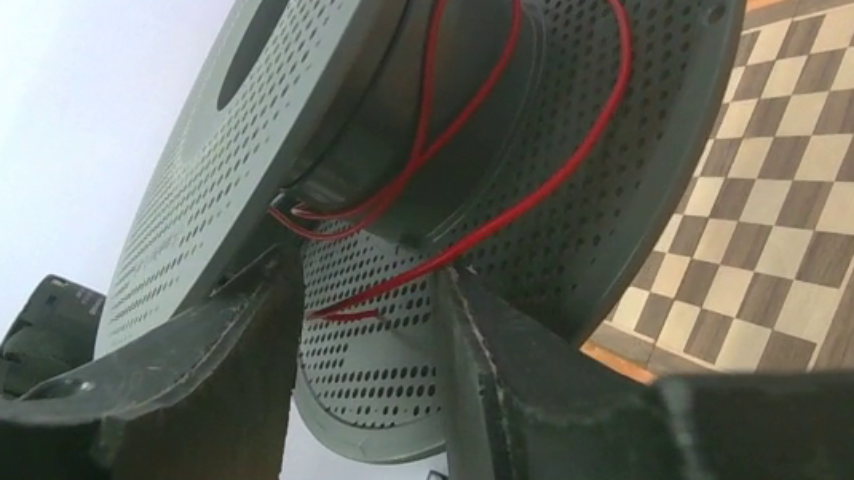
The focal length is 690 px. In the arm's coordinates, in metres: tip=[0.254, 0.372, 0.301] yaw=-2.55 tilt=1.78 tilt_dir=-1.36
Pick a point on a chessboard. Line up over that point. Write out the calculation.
Chessboard: pixel (786, 276)
Going straight down, the gripper lands at: (369, 260)
Error right in the picture ~ -0.013 m (measured in the arm's xy plane; from this camera angle, the point appears right of the landing spot)
Error up in the picture ~ 0.201 m (measured in the arm's xy plane; from this camera angle, the point appears below the landing spot)
Picture right, in the arm's axes = (cos(yaw), sin(yaw)) = (cos(-2.55), sin(-2.55)) = (-0.830, -0.558)
Picture up, in the arm's axes = (-sin(yaw), cos(yaw)) = (0.558, -0.830)
Move = error right * picture right + error up * picture up = -0.013 * (-0.830, -0.558) + 0.201 * (0.558, -0.830) = (0.123, -0.160) m
Target = tip + move = (0.254, 0.372) + (0.123, -0.160) = (0.377, 0.212) m
Distance to move = sqrt(0.123**2 + (-0.160)**2) = 0.202 m
Lined up before the move (within 0.02 m)? 0.202 >= 0.02, so no
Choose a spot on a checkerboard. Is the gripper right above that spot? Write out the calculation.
Checkerboard: pixel (730, 302)
Going straight down, the gripper lands at: (369, 260)
Error right in the picture ~ -0.049 m (measured in the arm's xy plane; from this camera angle, the point appears right of the landing spot)
Error up in the picture ~ 0.220 m (measured in the arm's xy plane; from this camera angle, the point appears below the landing spot)
Picture right, in the arm's axes = (cos(yaw), sin(yaw)) = (cos(-2.55), sin(-2.55)) = (-0.830, -0.558)
Picture up, in the arm's axes = (-sin(yaw), cos(yaw)) = (0.558, -0.830)
Move = error right * picture right + error up * picture up = -0.049 * (-0.830, -0.558) + 0.220 * (0.558, -0.830) = (0.163, -0.155) m
Target = tip + move = (0.254, 0.372) + (0.163, -0.155) = (0.417, 0.217) m
Distance to move = sqrt(0.163**2 + (-0.155)**2) = 0.225 m
Lined up (within 0.02 m)? 0.225 >= 0.02, so no
